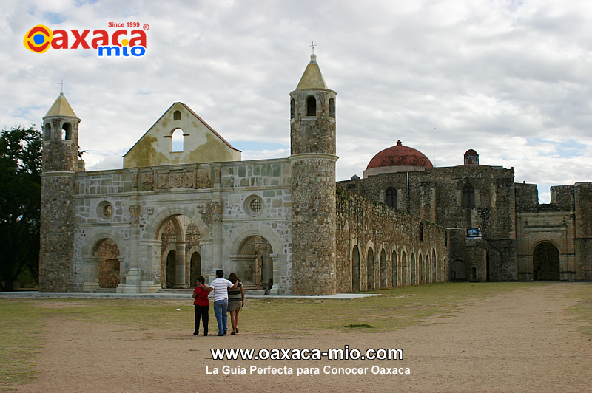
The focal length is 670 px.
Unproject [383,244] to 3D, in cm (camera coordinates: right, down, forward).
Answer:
(437, 238, 3331)

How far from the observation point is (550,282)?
47562 mm

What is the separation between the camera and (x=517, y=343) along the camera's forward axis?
396 inches

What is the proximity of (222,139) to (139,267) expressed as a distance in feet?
19.9

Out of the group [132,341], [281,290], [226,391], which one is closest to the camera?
[226,391]

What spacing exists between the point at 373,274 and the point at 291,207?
26.8 feet

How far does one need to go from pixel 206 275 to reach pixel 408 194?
33467 mm

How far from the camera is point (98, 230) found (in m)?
27.3

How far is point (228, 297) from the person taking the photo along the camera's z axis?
12.1 metres

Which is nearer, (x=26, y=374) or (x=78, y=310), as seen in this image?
(x=26, y=374)

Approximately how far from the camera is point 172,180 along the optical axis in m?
26.1

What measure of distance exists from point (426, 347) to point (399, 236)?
90.1 ft

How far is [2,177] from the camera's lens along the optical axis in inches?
1206

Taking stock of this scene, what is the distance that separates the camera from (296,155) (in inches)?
948

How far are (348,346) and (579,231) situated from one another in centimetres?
4655

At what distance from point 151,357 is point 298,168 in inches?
614

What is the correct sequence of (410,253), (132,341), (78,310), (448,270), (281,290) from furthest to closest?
(448,270) → (410,253) → (281,290) → (78,310) → (132,341)

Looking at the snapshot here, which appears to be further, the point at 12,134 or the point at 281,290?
the point at 12,134

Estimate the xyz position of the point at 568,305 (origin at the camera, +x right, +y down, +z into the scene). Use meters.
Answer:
(7.52, 3.01, 18.44)

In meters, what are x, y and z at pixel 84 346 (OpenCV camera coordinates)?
(-3.22, 2.30, 10.20)

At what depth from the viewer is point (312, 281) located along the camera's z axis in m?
23.6

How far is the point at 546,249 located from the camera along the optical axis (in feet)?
191

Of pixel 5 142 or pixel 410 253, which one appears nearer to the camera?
pixel 5 142
